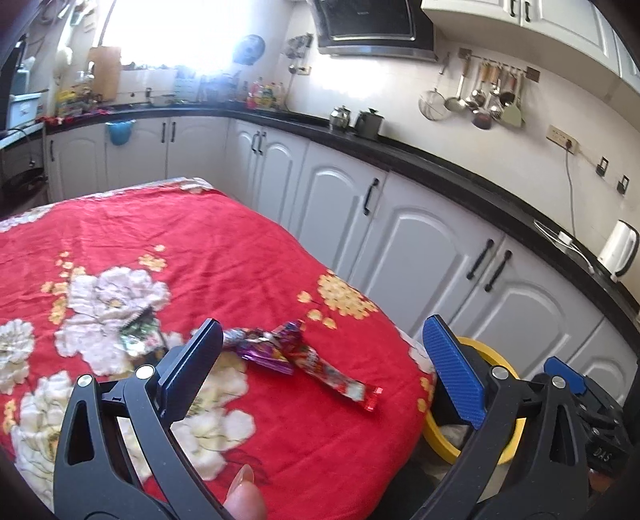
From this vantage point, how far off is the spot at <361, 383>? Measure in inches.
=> 8.6 in
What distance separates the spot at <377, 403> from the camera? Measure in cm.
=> 21.9 cm
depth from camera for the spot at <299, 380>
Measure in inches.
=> 8.9 in
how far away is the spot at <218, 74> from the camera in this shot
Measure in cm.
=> 147.6 cm
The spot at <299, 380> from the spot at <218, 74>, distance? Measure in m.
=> 2.171 m
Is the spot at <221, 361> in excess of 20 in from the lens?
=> no
